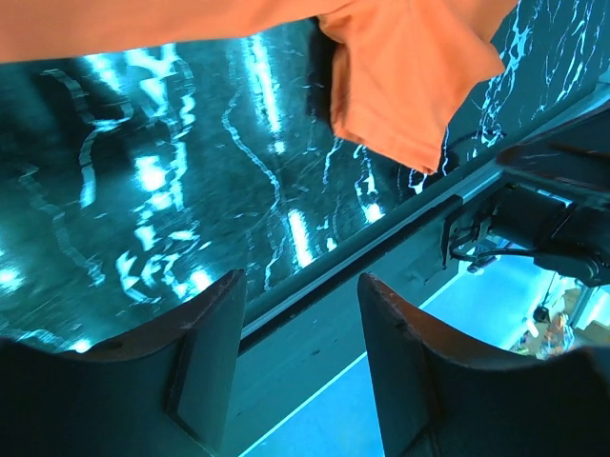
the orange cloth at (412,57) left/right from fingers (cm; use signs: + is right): +7.2
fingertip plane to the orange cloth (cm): 16.9
